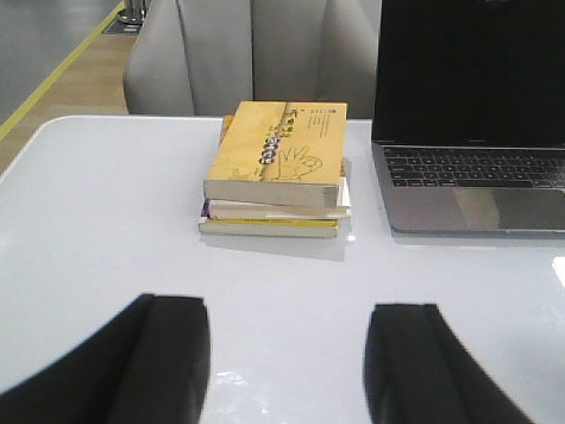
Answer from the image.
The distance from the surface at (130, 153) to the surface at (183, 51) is 357mm.
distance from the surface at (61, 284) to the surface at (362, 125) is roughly 492mm
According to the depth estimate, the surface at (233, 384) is 480mm from the camera.
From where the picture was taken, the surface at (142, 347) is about 97mm away.
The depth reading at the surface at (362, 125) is 876mm.
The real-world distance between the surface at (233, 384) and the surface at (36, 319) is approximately 197mm.
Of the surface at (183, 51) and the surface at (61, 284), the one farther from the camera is the surface at (183, 51).
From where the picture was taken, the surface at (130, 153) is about 797mm away.
